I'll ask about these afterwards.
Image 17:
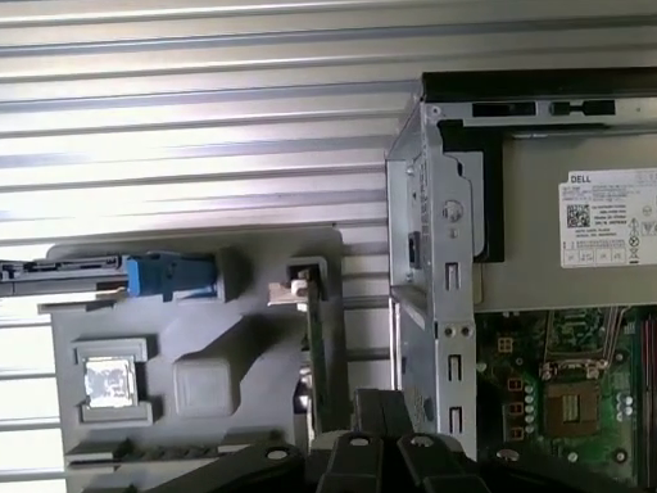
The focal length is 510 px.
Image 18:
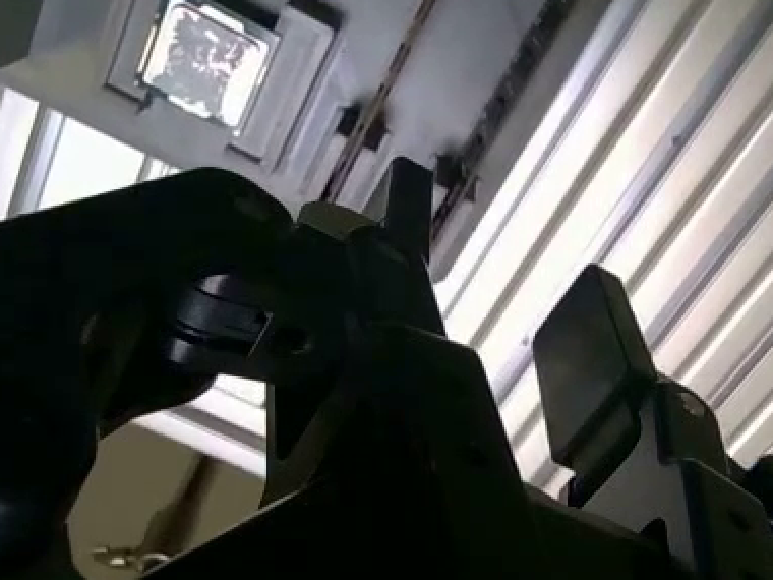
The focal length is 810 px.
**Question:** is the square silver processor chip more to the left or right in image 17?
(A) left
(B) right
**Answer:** (A) left

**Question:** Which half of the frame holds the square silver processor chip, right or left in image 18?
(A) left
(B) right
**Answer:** (A) left

